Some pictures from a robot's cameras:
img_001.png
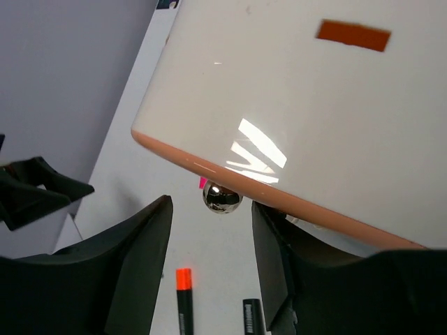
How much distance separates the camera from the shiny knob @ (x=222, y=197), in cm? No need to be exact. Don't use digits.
Fifteen centimetres.

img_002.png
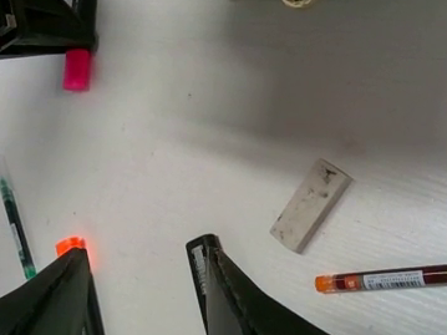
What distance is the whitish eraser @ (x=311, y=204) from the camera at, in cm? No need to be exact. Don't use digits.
Twenty-nine centimetres.

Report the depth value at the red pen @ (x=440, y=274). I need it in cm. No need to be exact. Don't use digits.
Twenty-five centimetres.

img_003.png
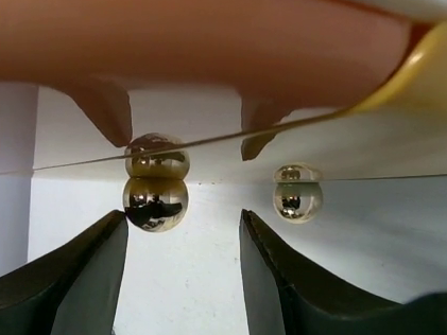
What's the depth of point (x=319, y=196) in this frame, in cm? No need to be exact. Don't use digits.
Twenty centimetres.

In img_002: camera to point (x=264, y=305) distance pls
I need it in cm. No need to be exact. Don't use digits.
Ten centimetres.

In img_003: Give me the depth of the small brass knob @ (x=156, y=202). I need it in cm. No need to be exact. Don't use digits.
Fourteen centimetres.

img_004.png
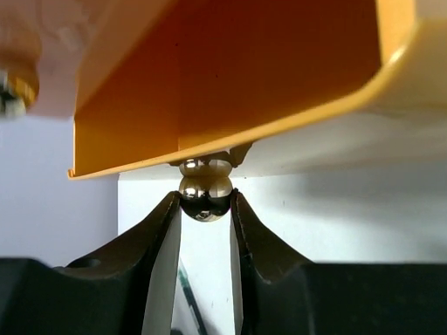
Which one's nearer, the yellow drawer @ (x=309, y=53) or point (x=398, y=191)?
The yellow drawer @ (x=309, y=53).

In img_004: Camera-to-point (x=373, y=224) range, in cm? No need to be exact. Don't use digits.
Twenty-three centimetres.

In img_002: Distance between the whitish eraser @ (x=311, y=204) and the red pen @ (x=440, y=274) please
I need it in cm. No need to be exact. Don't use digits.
Seven centimetres.

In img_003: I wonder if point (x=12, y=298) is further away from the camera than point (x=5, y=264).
No.

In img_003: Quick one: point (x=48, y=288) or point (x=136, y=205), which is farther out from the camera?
Point (x=136, y=205).

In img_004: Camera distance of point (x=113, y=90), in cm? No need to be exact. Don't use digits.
Twenty-two centimetres.

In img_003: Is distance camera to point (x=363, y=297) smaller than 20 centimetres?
Yes.

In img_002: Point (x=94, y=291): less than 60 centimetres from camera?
Yes.

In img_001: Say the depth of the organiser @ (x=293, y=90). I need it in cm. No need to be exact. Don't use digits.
Ten centimetres.

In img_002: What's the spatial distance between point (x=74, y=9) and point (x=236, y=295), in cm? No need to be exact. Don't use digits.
Forty centimetres.

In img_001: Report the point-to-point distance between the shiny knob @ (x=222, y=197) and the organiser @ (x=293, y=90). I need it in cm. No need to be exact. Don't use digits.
Seven centimetres.

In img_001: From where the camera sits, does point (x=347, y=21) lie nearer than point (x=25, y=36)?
Yes.

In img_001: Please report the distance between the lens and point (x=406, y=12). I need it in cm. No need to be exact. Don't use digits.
Nine centimetres.

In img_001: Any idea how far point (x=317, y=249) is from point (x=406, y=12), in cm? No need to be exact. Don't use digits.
Eight centimetres.

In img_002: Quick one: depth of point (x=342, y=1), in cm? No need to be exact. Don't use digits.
Thirty-one centimetres.

